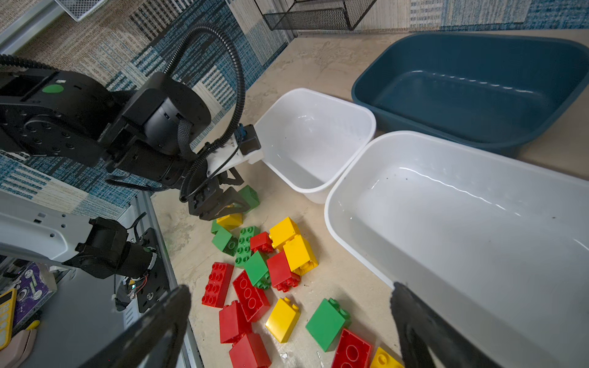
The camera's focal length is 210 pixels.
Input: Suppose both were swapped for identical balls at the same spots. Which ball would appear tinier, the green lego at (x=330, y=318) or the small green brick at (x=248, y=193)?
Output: the small green brick
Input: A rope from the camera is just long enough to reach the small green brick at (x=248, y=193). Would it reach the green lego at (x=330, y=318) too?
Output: yes
